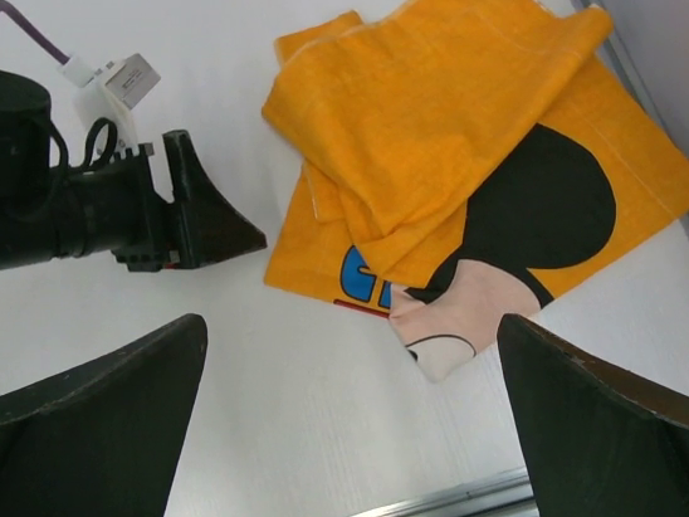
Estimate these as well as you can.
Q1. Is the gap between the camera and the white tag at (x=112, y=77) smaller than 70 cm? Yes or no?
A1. yes

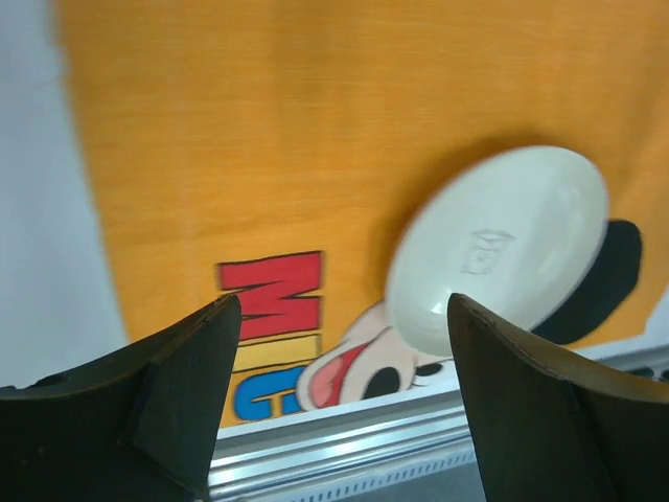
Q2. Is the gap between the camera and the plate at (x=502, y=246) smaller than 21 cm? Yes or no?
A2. no

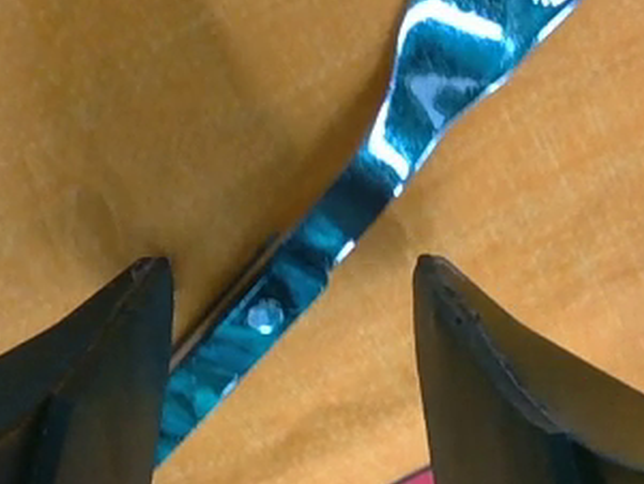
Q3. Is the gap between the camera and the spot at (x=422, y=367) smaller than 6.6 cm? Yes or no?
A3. no

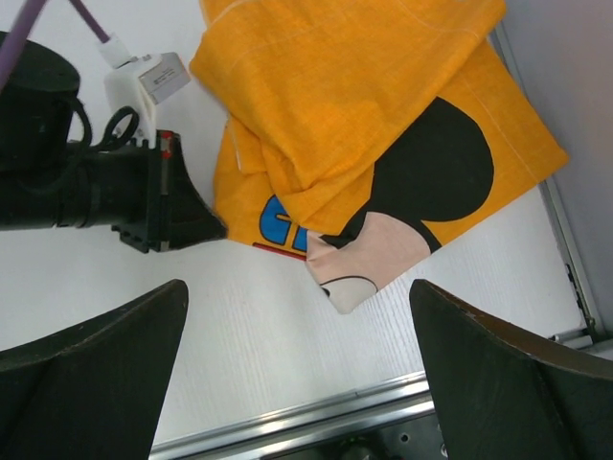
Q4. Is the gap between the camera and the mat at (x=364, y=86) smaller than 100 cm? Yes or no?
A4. yes

